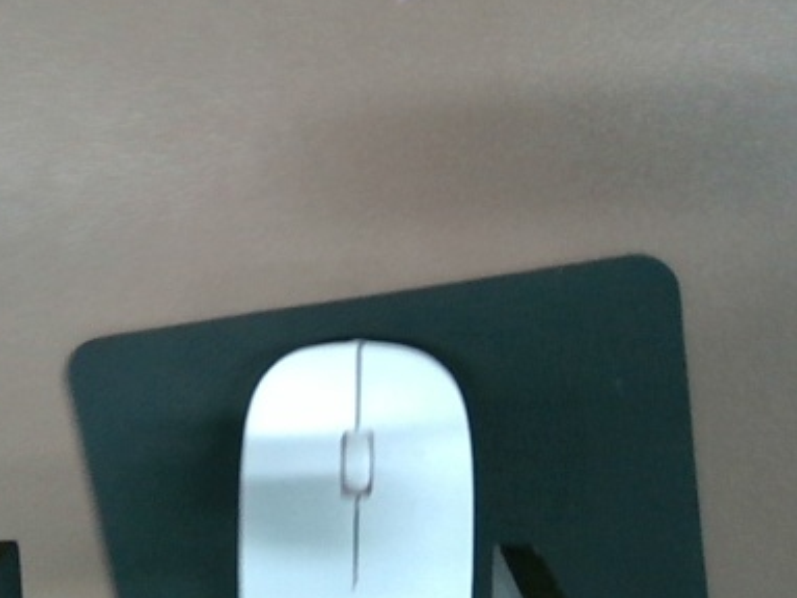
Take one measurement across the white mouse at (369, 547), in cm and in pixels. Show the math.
Actual span: about 5.6 cm
Opposite edges: (239, 547), (472, 547)
Apparent span = 472 - 239 = 233 px
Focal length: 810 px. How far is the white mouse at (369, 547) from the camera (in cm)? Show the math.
Distance from the camera = focal length * actual span / apparent span = 810 * 5.6 / 233 = 19.5 cm
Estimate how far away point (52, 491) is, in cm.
22.4
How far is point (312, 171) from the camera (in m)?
0.206
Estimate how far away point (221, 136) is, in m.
0.206
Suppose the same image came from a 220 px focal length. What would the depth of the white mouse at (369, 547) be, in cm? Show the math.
Distance from the camera = focal length * actual span / apparent span = 220 * 5.6 / 233 = 5.3 cm
